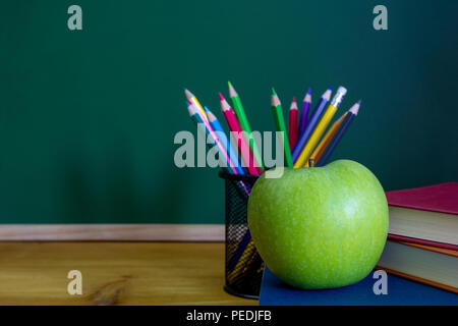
As the crow flies, the pink pencil at column 240, row 139 to the green pencil at column 243, row 121 is 0.022 metres.
From the lens, the green apple is about 0.434 metres away.
The camera depth at the black mesh pencil holder is 0.557 metres.
